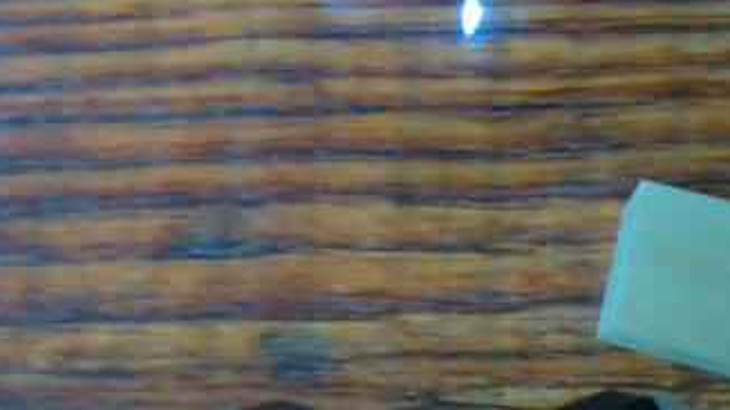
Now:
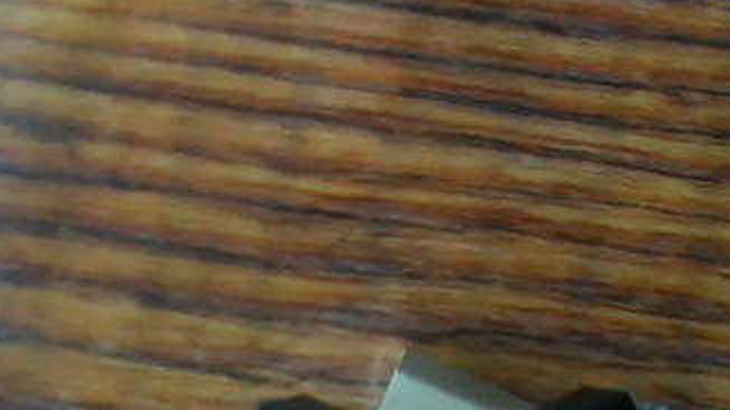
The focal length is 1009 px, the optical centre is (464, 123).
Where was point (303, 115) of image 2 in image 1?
[502, 30]
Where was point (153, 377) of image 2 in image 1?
[413, 264]
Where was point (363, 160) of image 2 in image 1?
[559, 58]
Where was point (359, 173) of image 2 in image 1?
[557, 69]
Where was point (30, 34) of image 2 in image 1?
[268, 3]
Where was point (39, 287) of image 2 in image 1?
[305, 204]
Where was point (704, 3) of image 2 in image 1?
out of view
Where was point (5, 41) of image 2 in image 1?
[249, 11]
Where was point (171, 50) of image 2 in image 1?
out of view
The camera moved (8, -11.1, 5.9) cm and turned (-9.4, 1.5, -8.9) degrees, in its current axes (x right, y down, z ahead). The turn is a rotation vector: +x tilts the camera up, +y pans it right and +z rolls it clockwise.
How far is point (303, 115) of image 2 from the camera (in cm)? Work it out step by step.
Match in image 1: (502, 30)
Lens distortion: small
With the camera's turn undone = (502, 30) rotated by (9.4, -1.5, 8.9) degrees = (504, -135)
Disparity in y = -135 - 115 = -250 px
Pixels from centre = -135 - 123 = -258 px
Depth = (focal length * move down - pixels from centre * move ahead) / disparity = (1009 * (-11.1) - (-258) * 5.9) / (-250) = (-11199.9 - (-1522.2)) / (-250) = -9677.7 / (-250) = 38.7 cm
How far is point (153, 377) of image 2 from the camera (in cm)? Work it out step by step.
Match in image 1: (413, 264)
Lens distortion: small
With the camera's turn undone = (413, 264) rotated by (9.4, -1.5, 8.9) degrees = (379, 87)
Disparity in y = 87 - 377 = -290 px
Pixels from centre = 87 - 123 = -36 px
Depth = (focal length * move down - pixels from centre * move ahead) / disparity = (1009 * (-11.1) - (-36) * 5.9) / (-290) = (-11199.9 - (-212.4)) / (-290) = -10987.5 / (-290) = 37.9 cm
